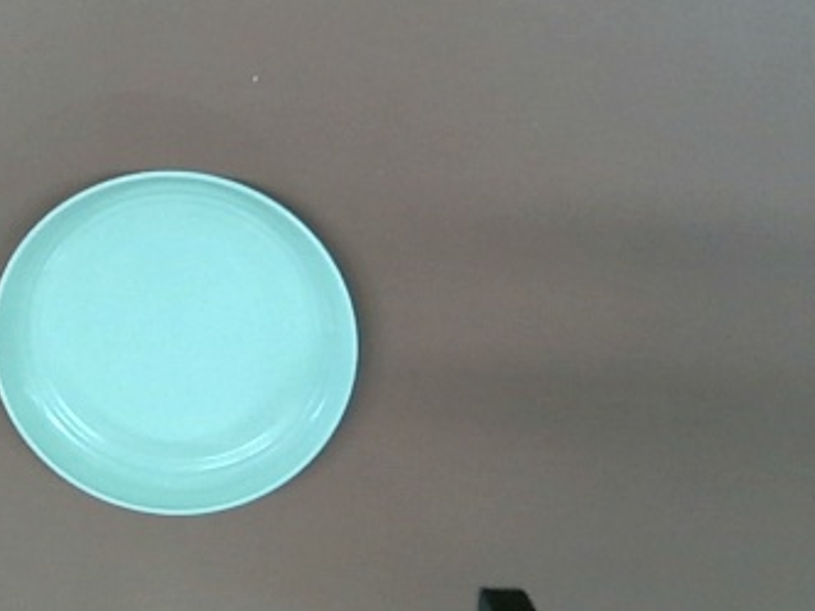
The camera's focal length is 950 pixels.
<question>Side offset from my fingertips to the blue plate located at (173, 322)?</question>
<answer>Estimate: 1.5 inches to the left.</answer>
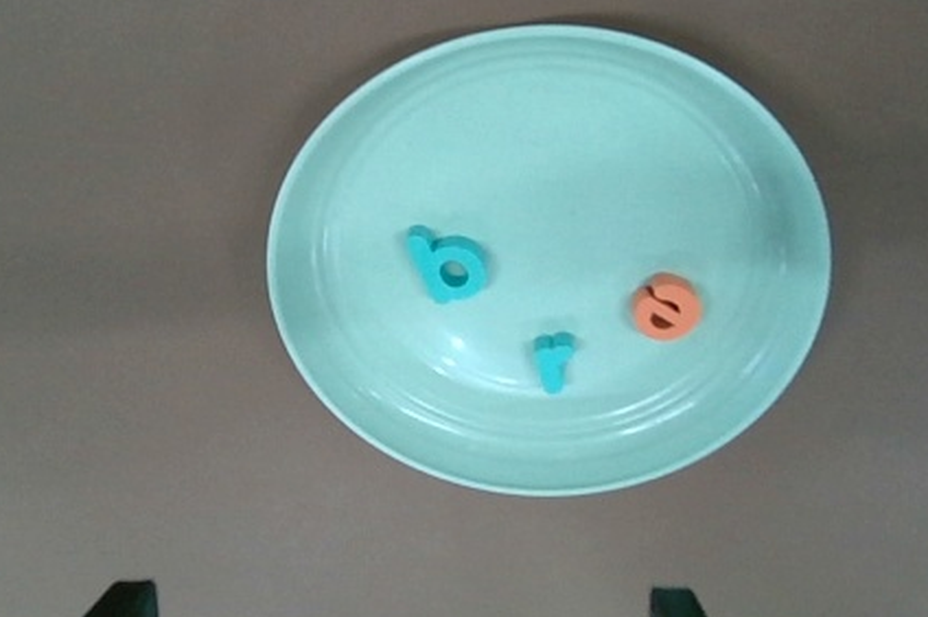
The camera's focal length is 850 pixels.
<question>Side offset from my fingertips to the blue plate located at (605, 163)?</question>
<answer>Estimate: 2.4 inches to the right.</answer>
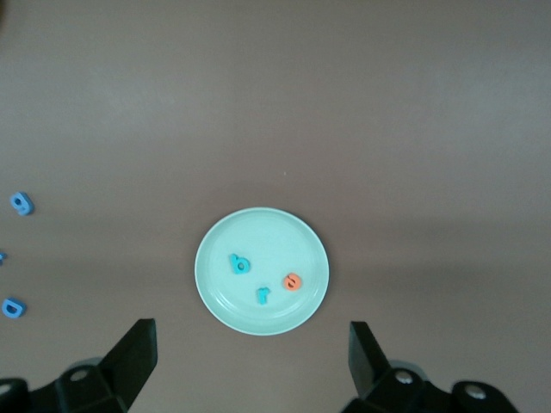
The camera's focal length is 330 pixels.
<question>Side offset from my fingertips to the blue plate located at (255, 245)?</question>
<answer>Estimate: 0.8 inches to the left.</answer>
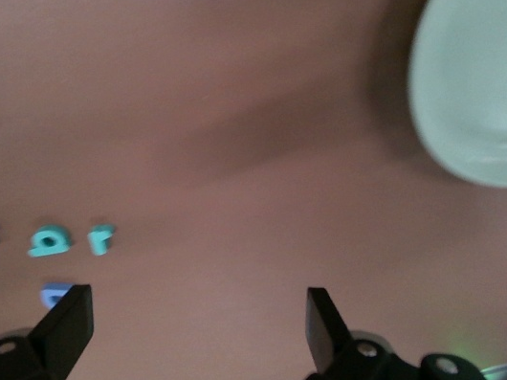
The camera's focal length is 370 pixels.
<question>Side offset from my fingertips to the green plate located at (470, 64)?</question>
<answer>Estimate: 6.7 inches to the right.</answer>
